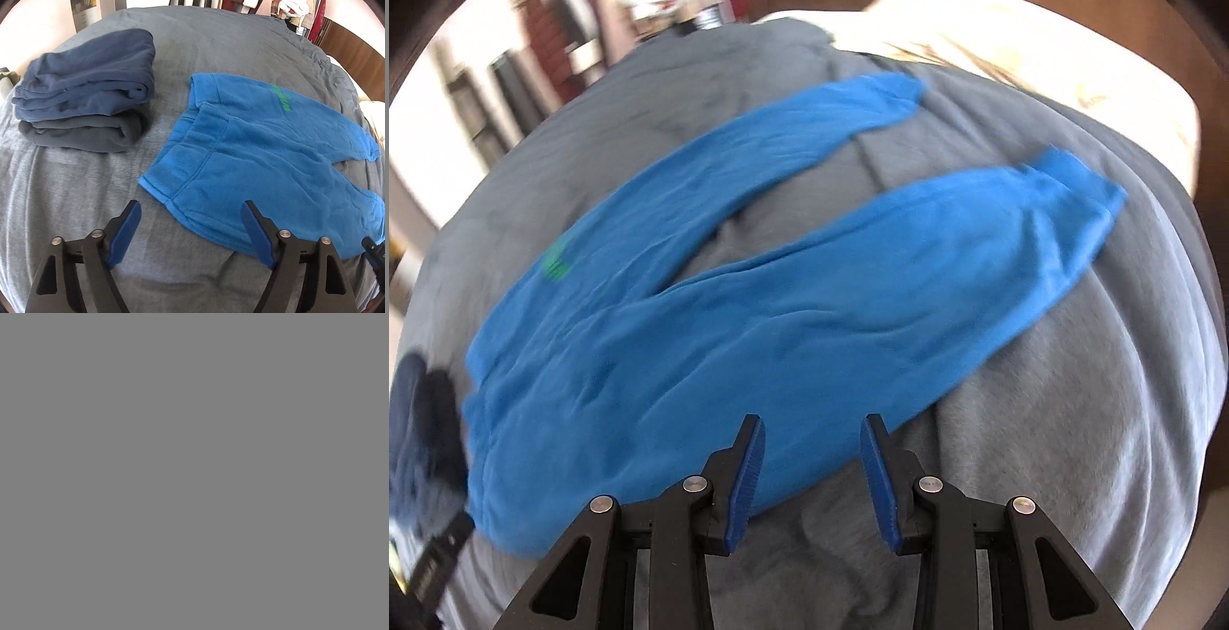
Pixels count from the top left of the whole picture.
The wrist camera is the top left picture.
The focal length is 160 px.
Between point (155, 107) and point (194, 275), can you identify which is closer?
point (194, 275)

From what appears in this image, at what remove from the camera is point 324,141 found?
0.229 metres

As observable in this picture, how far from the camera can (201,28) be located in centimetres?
46.9

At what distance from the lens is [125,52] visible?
0.560ft

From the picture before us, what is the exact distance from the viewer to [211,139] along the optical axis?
0.188 metres

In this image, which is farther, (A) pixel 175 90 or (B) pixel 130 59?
(A) pixel 175 90

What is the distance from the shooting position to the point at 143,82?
147 mm

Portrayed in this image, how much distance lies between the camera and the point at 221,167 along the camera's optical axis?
16.7 centimetres

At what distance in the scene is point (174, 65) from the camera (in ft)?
0.975

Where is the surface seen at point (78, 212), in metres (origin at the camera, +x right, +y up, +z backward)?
(-0.122, -0.059, -0.127)

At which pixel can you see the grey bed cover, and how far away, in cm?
(65, 192), 13.4 cm

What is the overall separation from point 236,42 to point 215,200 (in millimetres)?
541

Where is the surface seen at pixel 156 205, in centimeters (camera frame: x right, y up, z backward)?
(-3.6, -4.9, -14.9)

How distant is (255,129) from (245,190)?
90 mm

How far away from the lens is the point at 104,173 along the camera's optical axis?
16.0cm

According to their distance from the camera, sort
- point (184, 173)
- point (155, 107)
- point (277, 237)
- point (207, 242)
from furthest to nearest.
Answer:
point (155, 107) → point (184, 173) → point (207, 242) → point (277, 237)

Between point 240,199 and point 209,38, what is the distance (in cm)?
51.3

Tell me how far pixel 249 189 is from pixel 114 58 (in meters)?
0.237
